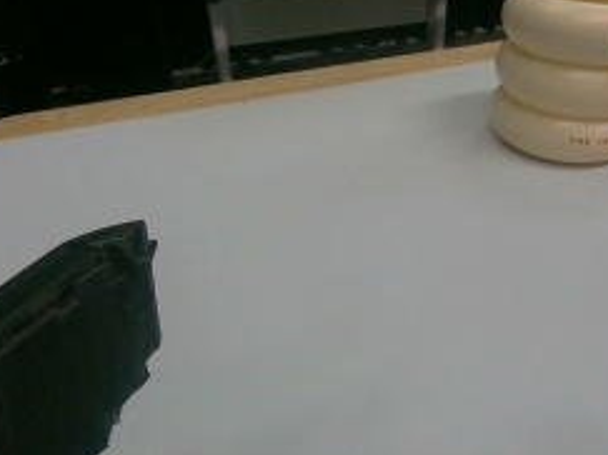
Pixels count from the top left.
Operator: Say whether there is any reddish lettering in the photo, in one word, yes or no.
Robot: Yes
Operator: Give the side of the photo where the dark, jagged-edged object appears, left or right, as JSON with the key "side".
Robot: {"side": "left"}
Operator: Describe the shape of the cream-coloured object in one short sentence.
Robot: It is shaped like a stack of thick, rounded rings.
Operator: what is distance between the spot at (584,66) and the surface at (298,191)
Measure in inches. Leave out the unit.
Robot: 7.1
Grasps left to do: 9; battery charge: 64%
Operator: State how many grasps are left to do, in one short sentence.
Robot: There are 9 grasps left to do.
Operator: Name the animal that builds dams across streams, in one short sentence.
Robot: The beaver builds dams across streams.
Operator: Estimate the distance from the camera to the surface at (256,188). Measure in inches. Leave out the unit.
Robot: 13.2
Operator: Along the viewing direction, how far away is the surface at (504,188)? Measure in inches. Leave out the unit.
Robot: 12.4
